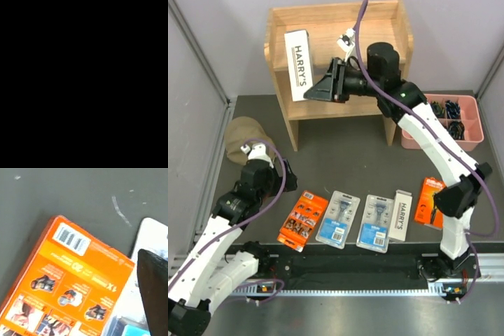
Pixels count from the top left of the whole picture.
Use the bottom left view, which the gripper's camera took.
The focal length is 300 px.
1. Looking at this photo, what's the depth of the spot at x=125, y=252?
From the viewpoint of this photo, the spot at x=125, y=252 is 34.9 cm away.
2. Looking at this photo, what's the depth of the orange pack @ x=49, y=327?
From the viewpoint of this photo, the orange pack @ x=49, y=327 is 29.6 cm away.
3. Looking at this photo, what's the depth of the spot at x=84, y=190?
From the viewpoint of this photo, the spot at x=84, y=190 is 32.5 cm away.
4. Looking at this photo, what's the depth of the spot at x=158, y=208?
From the viewpoint of this photo, the spot at x=158, y=208 is 36.1 cm away.
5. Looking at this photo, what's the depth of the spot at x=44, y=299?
From the viewpoint of this photo, the spot at x=44, y=299 is 29.2 cm away.
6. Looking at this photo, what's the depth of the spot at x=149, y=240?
From the viewpoint of this photo, the spot at x=149, y=240 is 35.6 cm away.
